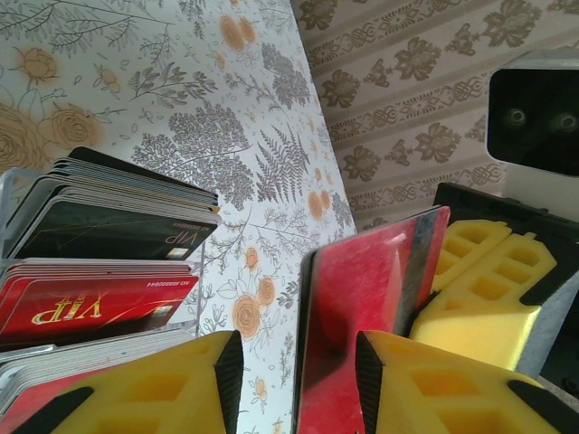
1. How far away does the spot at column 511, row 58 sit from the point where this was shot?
52.1 centimetres.
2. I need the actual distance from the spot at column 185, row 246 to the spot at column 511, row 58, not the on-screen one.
56.6 centimetres.
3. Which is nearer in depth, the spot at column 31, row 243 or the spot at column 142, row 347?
The spot at column 31, row 243.
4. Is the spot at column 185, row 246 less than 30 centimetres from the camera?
Yes.
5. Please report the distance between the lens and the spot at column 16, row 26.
19.8 centimetres.
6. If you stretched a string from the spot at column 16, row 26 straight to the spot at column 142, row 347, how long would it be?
19.2 centimetres.
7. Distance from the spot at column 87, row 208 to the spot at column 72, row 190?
0.9 centimetres.
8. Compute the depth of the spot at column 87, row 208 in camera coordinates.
13.5 centimetres.
